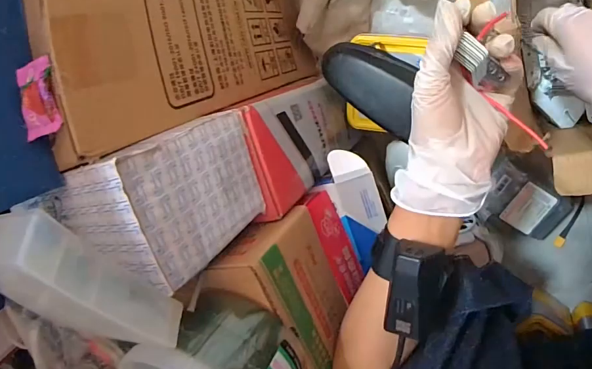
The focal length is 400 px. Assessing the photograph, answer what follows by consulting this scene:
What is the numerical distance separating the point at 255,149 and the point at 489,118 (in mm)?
186

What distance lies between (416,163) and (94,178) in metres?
0.216

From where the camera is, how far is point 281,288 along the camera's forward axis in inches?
11.92

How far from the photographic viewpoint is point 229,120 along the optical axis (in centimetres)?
31.7

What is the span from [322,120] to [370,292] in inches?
7.82

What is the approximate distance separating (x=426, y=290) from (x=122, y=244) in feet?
0.653

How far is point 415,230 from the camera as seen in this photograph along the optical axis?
0.286m

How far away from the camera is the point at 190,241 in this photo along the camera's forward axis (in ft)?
0.886

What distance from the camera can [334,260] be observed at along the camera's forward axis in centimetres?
39.4

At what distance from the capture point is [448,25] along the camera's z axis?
22.2 cm

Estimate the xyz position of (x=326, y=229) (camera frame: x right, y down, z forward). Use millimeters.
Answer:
(29, 45, 394)

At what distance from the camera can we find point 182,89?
0.322 m

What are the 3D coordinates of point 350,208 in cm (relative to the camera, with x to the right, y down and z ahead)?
(5.6, 2.5, 41.1)

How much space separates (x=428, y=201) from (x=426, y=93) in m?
0.076

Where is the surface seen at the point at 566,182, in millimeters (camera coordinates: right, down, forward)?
(270, 7, 342)

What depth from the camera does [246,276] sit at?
0.286m

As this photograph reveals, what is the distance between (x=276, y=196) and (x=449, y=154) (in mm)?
155

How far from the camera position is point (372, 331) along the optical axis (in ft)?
1.040
